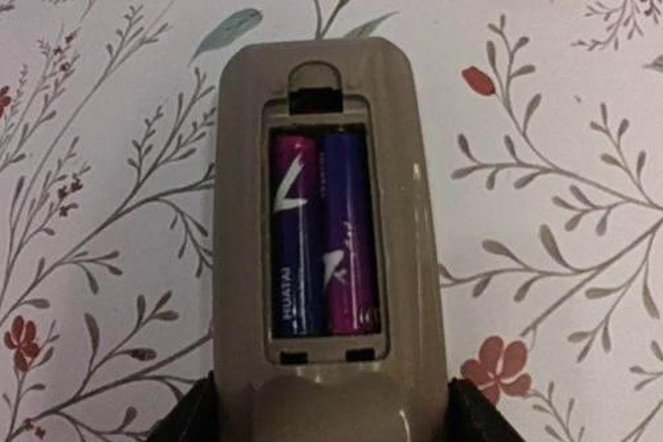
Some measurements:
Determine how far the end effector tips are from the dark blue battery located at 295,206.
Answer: 4.6 centimeters.
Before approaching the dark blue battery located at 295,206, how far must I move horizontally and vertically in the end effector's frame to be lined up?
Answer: Left by 0.8 centimeters, up by 4.1 centimeters.
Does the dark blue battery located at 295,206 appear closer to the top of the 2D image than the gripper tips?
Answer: Yes.
